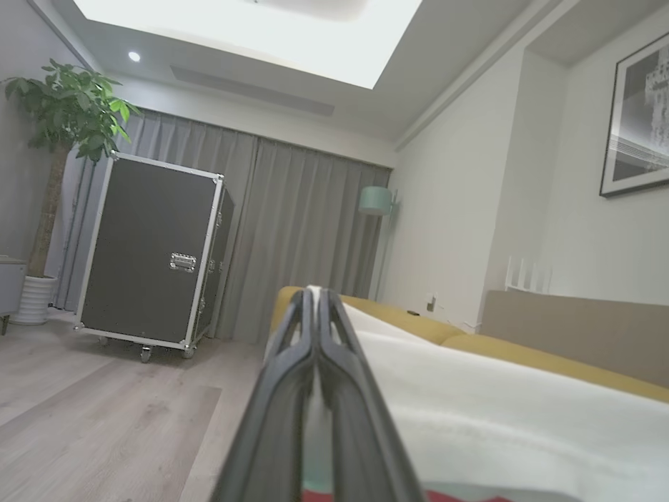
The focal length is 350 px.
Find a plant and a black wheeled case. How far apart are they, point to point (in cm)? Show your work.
Plant: pixel (68, 114), depth ≈ 240.4 cm
Black wheeled case: pixel (154, 265), depth ≈ 222.4 cm
Offset across the image ≈ 128.5 cm
Depth offset = 240.4 - 222.4 = 18.0 cm
Distance = sqrt(offset across the image^2 + depth offset^2) = sqrt(128.5^2 + 18.0^2) = 129.8 cm
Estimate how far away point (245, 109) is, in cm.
339.2
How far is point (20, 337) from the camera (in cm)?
218.2
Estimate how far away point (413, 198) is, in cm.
289.5
